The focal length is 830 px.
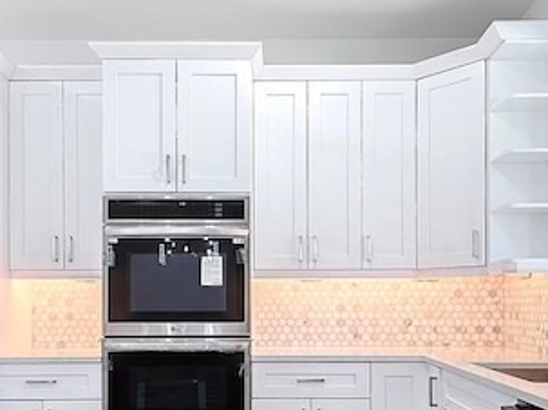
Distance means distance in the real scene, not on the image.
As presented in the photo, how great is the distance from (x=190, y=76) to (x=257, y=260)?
3.43 ft

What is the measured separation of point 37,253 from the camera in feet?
15.0

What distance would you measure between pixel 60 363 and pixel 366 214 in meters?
1.83

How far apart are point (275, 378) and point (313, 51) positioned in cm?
206

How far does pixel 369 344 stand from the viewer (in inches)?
189

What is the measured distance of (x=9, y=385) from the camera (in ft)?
13.7

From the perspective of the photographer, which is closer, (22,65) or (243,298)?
(243,298)

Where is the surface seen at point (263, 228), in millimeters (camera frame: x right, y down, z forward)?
(-60, 134, 4592)

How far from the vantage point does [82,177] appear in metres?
4.64

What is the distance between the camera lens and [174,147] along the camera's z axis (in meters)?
4.38

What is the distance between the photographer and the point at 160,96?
14.5 feet

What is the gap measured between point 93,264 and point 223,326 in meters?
0.89

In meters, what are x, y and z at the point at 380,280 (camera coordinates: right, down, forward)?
(0.63, 0.45, 4.85)

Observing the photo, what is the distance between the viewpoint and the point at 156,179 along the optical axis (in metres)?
4.36

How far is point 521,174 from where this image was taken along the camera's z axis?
4.28 m

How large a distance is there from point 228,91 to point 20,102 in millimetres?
1197

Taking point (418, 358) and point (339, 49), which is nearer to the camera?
point (418, 358)

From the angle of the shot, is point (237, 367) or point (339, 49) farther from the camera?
point (339, 49)

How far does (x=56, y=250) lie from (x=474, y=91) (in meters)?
2.40

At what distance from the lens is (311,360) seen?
4.19 meters

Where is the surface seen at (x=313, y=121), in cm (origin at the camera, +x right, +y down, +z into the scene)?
(22, -46, 467)
